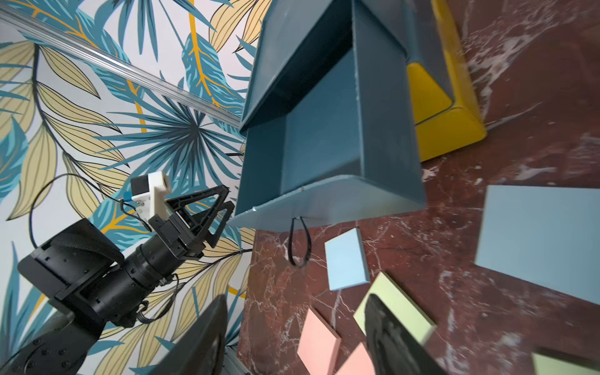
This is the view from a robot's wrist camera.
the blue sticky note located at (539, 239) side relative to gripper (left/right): Right.
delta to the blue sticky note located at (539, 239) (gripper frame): Right: 8.2 inches, down: 1.3 inches, forward: 3.2 inches.
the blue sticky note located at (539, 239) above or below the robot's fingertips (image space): Above.
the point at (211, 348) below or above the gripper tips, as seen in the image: Below.
